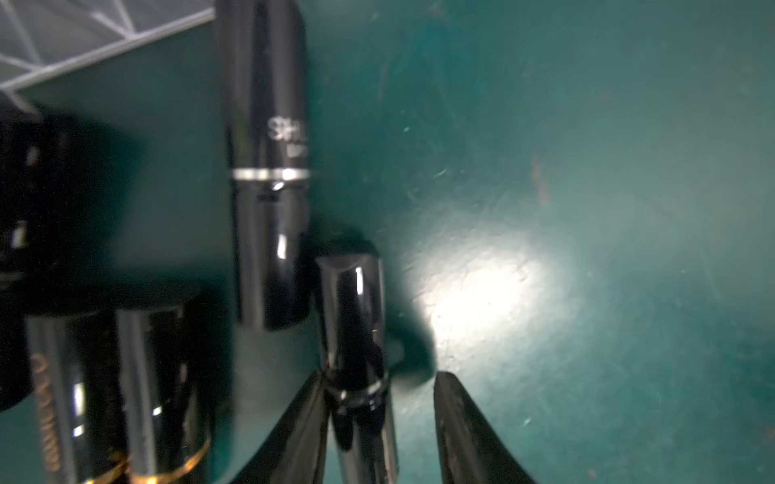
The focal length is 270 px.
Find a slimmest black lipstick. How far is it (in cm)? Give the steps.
Pixel: (275, 202)
Opposite edges: (231, 166), (307, 159)
Apparent span = sqrt((307 - 231)^2 + (166 - 159)^2) = 76 px
Real span: about 1.8 cm
Distance from the camera = focal length * real span / apparent span = 270 * 1.8 / 76 = 6.4 cm
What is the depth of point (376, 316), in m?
0.07
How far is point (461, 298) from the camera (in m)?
0.10
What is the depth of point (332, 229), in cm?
8.5
